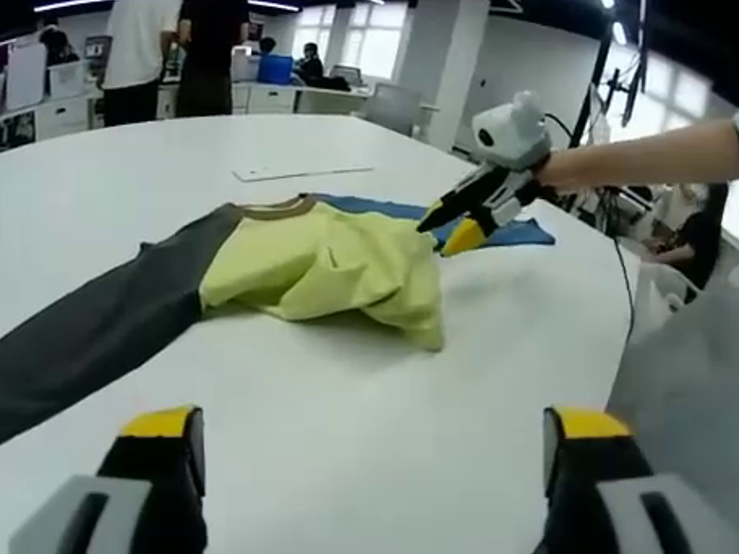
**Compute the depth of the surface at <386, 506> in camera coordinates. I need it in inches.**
6.6

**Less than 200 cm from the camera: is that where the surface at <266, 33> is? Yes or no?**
no

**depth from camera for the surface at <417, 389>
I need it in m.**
0.248

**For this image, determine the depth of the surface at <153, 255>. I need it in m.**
0.292

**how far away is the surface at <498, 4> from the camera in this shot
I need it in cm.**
364.2

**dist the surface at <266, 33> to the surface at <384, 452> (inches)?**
320.7

